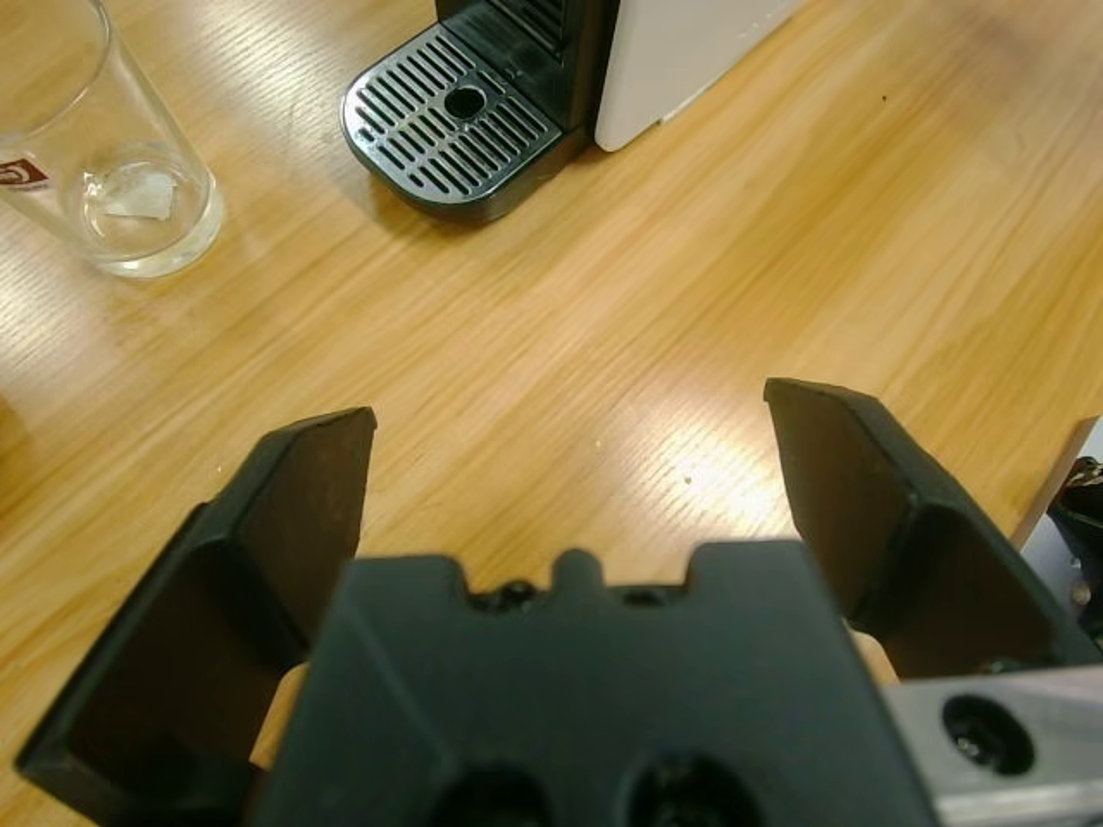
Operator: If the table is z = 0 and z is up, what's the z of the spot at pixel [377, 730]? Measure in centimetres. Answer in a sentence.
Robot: Its height is 17.1 centimeters.
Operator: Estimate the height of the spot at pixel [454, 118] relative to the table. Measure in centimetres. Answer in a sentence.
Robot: It's 2.5 centimeters up.
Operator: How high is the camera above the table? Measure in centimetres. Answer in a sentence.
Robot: The camera is at 22.0 centimeters.
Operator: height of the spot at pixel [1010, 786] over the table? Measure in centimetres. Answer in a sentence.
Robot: It's 17.8 centimeters up.
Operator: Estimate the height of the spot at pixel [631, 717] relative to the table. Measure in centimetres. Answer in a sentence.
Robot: It's 17.4 centimeters up.
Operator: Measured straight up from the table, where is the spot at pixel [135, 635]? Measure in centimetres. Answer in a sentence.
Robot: Its height is 15.1 centimeters.
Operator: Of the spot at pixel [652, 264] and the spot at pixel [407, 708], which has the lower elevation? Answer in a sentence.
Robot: The spot at pixel [652, 264] is lower.
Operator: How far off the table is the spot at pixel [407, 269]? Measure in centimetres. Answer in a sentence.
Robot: It's 0.0 centimeters up.
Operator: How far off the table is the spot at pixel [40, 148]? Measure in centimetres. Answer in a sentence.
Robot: Its height is 7.6 centimeters.
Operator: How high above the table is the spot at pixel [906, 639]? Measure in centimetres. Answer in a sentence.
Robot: It's 14.1 centimeters up.
